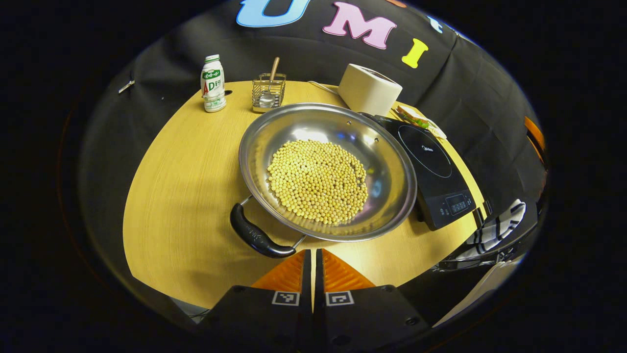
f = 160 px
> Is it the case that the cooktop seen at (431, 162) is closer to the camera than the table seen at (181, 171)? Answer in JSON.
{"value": false}
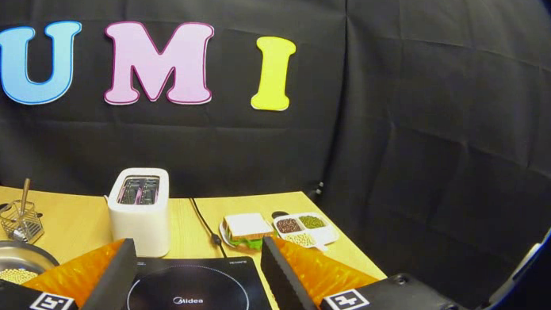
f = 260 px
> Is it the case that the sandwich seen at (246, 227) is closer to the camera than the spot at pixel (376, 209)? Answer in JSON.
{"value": true}
